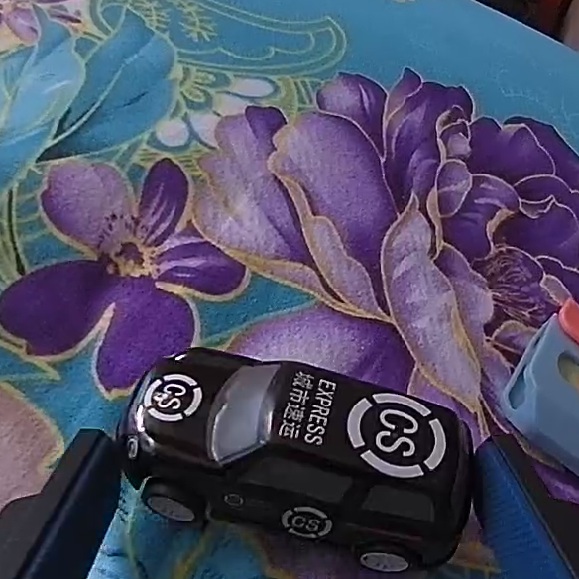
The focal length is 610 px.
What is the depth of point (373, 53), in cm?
26.1
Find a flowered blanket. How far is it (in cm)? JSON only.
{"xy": [99, 139], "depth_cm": 18.8}
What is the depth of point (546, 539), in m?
0.082
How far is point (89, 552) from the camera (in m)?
0.097
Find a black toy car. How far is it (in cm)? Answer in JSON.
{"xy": [308, 452], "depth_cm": 10.3}
